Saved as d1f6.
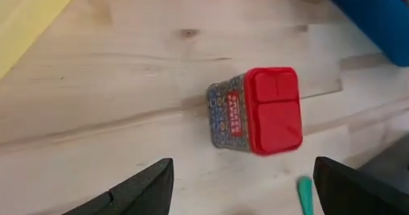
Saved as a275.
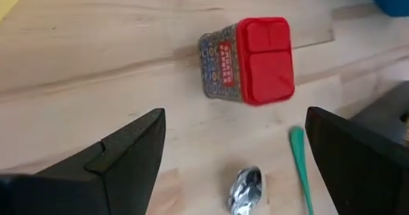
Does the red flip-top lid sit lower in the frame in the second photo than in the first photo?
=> no
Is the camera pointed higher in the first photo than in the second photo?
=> yes
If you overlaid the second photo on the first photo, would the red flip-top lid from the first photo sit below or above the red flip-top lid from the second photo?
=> below
